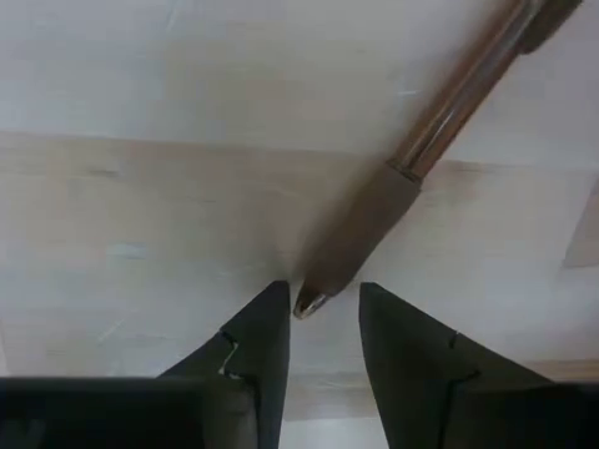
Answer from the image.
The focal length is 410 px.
in-hand camera vertical offset from the gripper axis to the brown pen @ (437, 137) = 41 mm up.
lateral gap from the jaws to the brown pen @ (437, 137) = 26 mm to the right.
forward gripper travel left to the brown pen @ (437, 137) = 5 mm.
